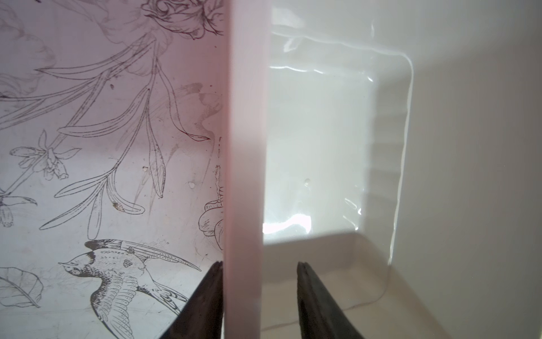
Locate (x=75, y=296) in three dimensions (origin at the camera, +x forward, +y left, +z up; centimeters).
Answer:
(17.8, 17.6, -11.5)

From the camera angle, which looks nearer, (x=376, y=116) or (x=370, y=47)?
(x=370, y=47)

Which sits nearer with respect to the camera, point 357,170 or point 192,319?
point 192,319

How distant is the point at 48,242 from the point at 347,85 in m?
0.32

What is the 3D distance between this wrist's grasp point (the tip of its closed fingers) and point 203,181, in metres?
0.12

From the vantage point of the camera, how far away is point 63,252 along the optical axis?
0.17 meters

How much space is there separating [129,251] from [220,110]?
156 millimetres

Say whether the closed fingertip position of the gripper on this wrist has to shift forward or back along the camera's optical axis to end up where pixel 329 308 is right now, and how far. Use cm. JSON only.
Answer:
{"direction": "back", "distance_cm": 2.9}

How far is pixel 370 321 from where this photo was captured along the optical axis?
0.671 ft

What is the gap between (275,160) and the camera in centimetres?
20.5

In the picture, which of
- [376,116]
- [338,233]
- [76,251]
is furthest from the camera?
[338,233]

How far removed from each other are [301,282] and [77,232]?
204 mm

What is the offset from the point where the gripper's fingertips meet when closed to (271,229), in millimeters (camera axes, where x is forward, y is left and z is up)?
(123, -10, -18)

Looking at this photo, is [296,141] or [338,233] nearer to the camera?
[296,141]

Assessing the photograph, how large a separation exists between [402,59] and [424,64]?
1.8 cm

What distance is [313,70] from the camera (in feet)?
0.63

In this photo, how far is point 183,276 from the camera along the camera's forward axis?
7.95 inches

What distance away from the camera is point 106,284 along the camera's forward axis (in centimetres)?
18.4

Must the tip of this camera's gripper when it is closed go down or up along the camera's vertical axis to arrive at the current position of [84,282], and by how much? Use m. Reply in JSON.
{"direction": "down", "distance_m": 0.052}

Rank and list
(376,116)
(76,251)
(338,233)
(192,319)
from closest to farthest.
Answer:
(192,319), (76,251), (376,116), (338,233)

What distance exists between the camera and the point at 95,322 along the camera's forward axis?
0.611 ft

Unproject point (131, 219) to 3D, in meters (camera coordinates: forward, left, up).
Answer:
(0.181, 0.124, -0.047)

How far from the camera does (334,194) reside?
0.750 feet

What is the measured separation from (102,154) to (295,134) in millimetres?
181

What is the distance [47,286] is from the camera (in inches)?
6.74

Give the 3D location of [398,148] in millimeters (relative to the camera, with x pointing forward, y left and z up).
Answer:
(196, -141, 18)

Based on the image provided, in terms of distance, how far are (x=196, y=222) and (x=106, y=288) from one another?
10.1 centimetres
